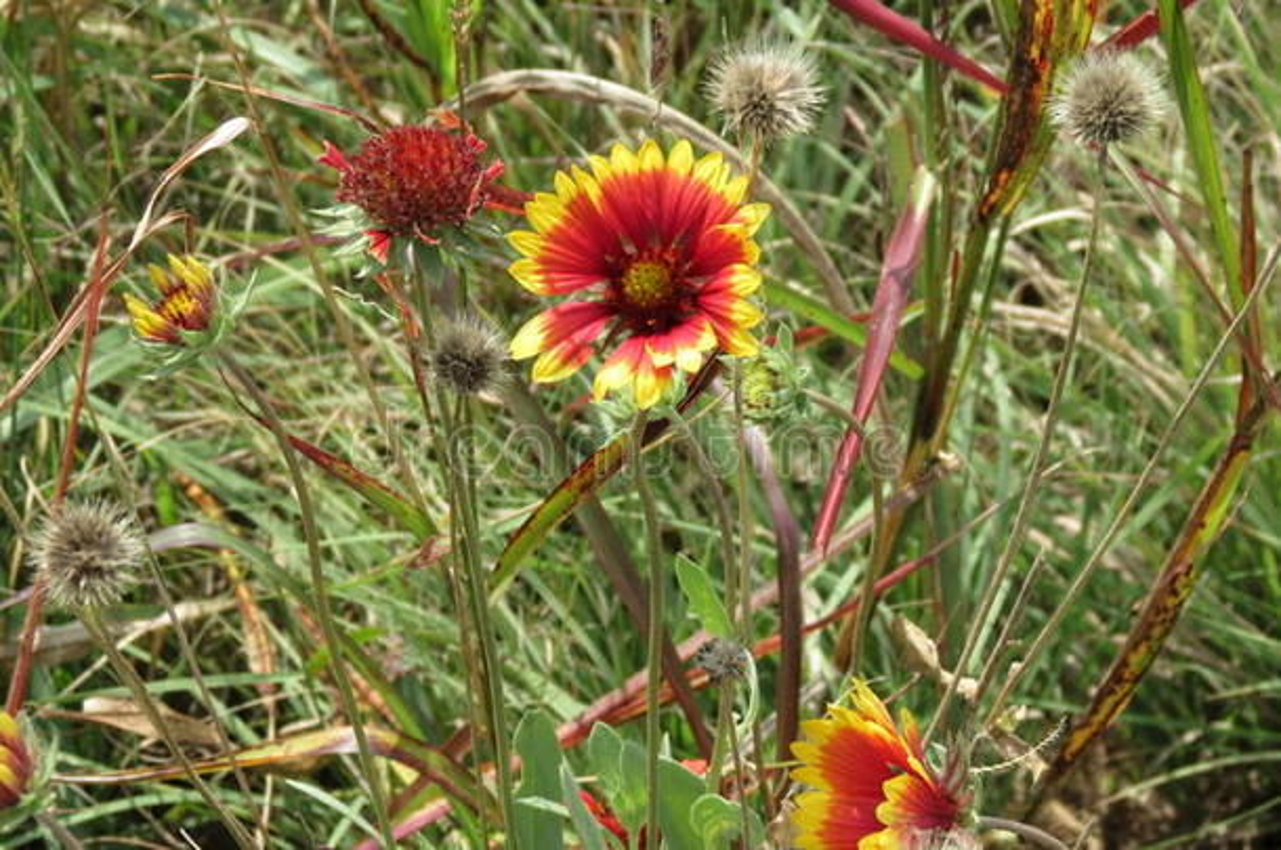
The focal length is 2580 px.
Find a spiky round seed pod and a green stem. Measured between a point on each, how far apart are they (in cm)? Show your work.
Spiky round seed pod: pixel (765, 91), depth ≈ 66.8 cm
Green stem: pixel (1034, 471), depth ≈ 64.2 cm
Offset across the image ≈ 11.8 cm
Depth offset = 66.8 − 64.2 = 2.6 cm
Distance = √(offset across the image² + depth offset²) = √(11.8² + 2.6²) = 12.1 cm
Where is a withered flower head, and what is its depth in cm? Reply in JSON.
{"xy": [418, 181], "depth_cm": 60.4}
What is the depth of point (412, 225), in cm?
60.8
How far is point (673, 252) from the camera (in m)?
0.661
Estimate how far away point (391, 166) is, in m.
0.608
